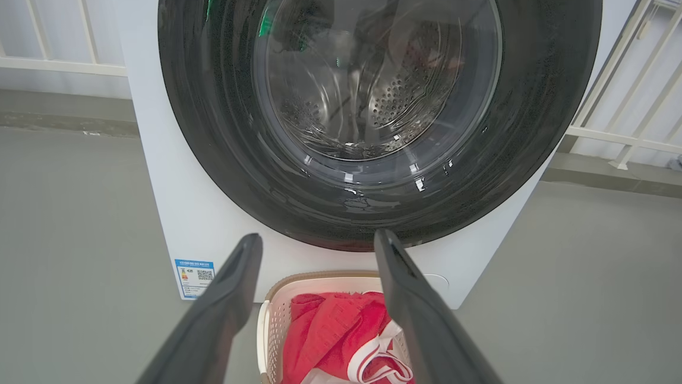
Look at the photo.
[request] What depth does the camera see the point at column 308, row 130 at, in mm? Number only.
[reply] 394
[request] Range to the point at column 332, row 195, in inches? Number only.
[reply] 16.1
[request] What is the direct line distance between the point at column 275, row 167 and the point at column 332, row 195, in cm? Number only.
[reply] 8.7
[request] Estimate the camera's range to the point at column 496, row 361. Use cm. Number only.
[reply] 53.0
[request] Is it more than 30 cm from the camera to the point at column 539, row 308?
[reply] Yep.
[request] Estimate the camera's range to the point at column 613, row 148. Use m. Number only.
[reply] 1.155
